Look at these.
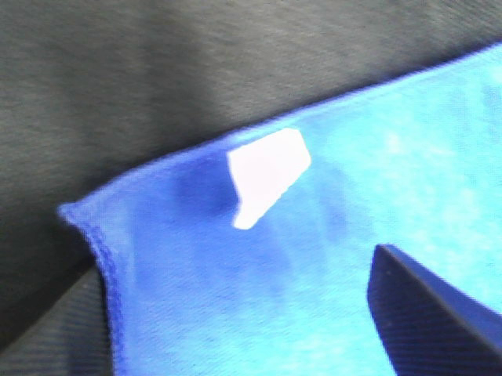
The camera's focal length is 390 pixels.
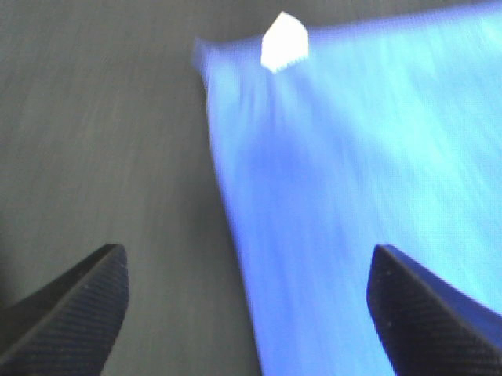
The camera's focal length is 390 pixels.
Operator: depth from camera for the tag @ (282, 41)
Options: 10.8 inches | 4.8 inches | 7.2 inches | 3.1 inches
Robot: 10.8 inches
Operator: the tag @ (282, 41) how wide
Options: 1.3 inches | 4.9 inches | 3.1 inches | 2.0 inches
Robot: 1.3 inches
